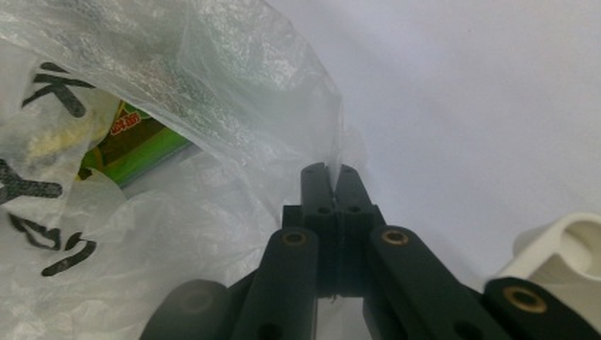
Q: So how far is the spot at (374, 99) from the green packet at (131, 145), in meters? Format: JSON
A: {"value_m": 0.153}
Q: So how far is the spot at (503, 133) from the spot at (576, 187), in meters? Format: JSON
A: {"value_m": 0.045}
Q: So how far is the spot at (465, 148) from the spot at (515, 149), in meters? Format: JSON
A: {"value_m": 0.027}
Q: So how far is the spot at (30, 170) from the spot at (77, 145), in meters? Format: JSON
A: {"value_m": 0.023}
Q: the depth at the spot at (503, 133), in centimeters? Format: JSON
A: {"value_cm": 18.2}
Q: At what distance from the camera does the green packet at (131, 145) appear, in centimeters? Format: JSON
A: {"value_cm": 17.8}
